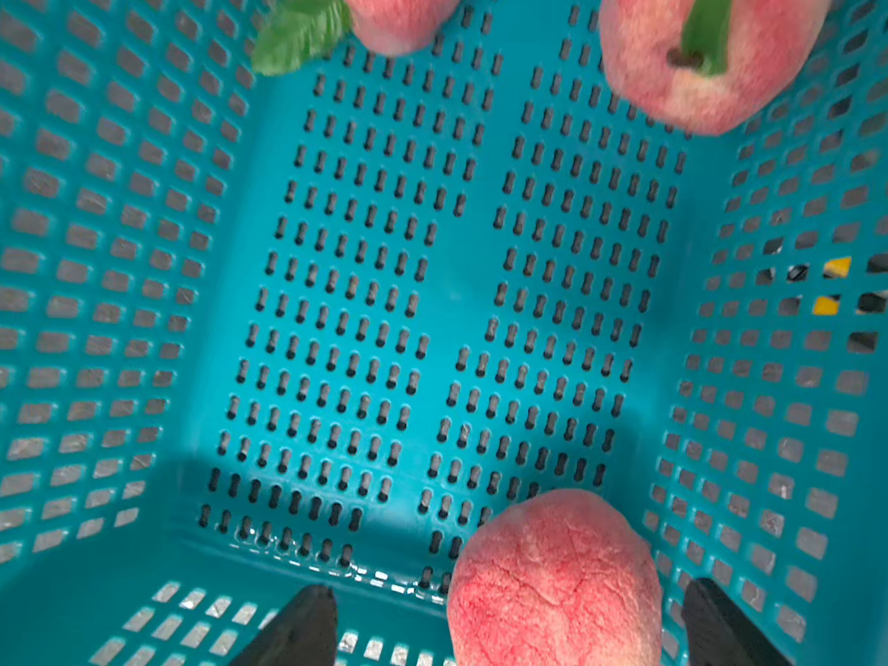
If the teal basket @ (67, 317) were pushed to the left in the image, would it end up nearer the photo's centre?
no

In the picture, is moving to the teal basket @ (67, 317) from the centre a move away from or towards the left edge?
towards

